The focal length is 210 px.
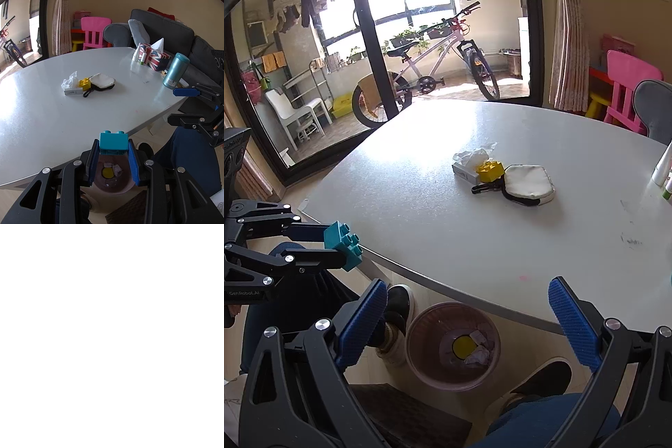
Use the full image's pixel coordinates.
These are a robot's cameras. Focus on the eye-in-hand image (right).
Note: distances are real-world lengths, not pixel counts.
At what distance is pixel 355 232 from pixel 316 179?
144.8 centimetres

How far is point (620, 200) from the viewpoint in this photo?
258 mm

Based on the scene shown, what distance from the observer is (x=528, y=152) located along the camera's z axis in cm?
36.9

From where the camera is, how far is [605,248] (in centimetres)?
22.1

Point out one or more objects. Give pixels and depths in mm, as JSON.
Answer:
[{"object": "trash bin", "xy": [415, 348], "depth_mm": 442}]

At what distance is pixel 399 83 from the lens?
1356 mm

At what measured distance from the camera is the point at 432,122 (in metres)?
0.524

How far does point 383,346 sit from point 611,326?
23.84 inches

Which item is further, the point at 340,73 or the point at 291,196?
the point at 340,73

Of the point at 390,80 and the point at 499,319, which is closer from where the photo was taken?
the point at 499,319

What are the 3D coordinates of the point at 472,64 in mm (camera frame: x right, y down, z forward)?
(163, -1231, 1293)

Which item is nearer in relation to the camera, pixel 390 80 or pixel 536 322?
pixel 536 322

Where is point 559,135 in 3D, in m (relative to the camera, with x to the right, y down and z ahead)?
(0.244, -0.197, 0.392)

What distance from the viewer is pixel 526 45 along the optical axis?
1.559 m

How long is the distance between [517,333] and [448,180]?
1.666 feet

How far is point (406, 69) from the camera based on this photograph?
1292 millimetres

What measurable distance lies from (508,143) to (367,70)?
2.829 meters

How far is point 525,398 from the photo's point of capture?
31.9 centimetres
